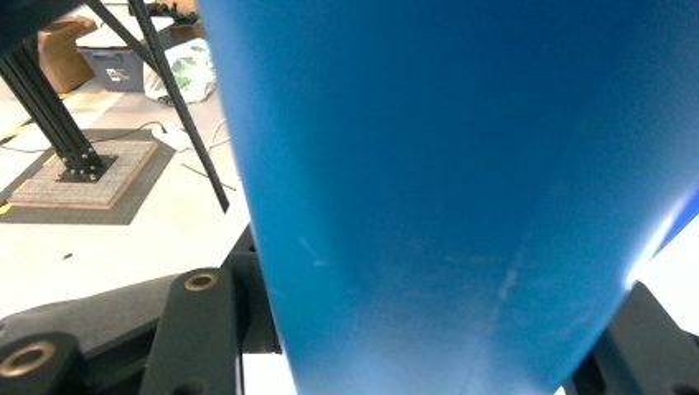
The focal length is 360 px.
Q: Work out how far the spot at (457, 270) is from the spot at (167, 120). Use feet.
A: 6.6ft
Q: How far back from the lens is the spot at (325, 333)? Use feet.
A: 0.2ft
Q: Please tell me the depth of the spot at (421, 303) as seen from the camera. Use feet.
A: 0.2ft
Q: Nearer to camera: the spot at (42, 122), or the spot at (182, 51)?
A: The spot at (42, 122)
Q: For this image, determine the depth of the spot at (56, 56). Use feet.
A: 6.6ft
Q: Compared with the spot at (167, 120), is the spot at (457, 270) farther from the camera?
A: No
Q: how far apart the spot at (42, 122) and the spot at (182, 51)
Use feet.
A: 2.8ft
